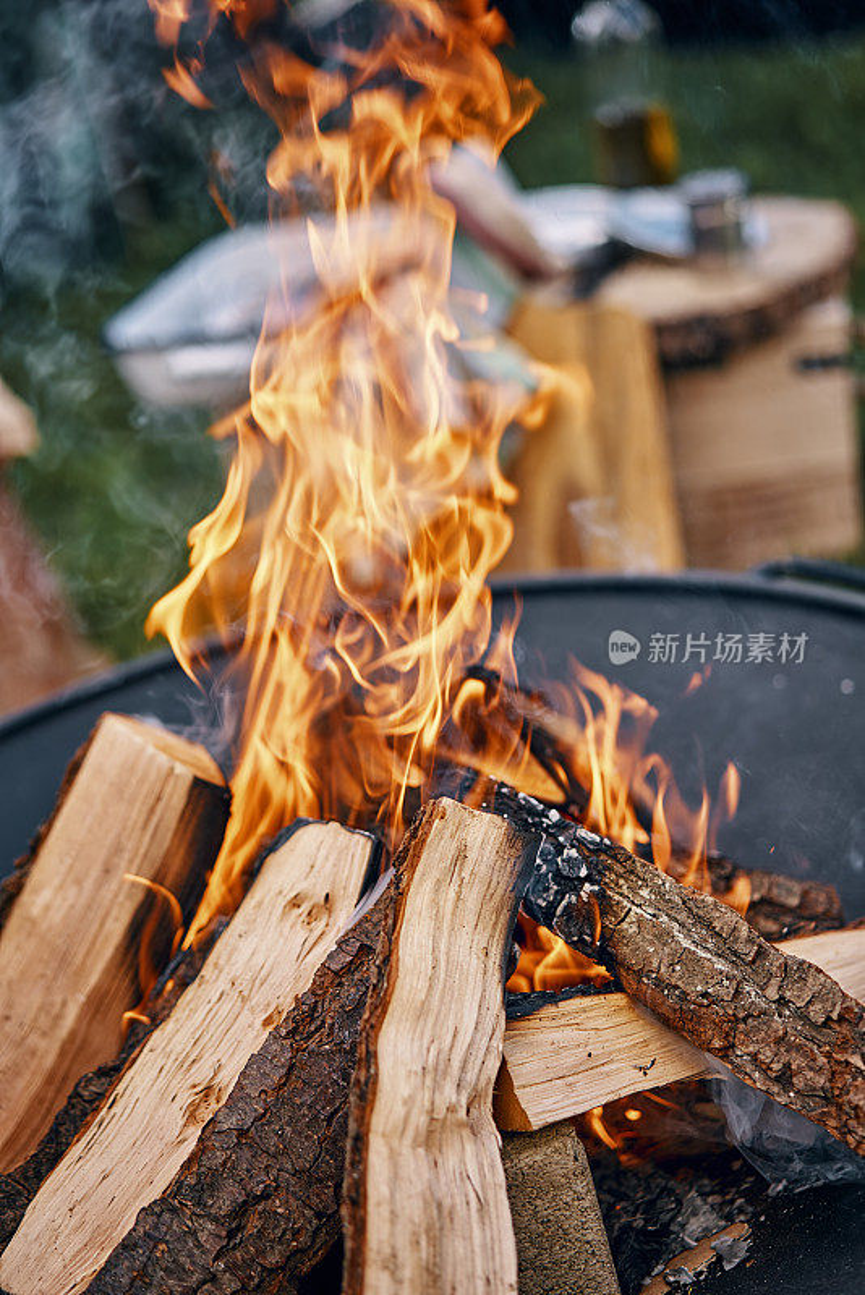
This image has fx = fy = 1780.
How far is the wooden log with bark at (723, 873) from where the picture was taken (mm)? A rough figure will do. 1035
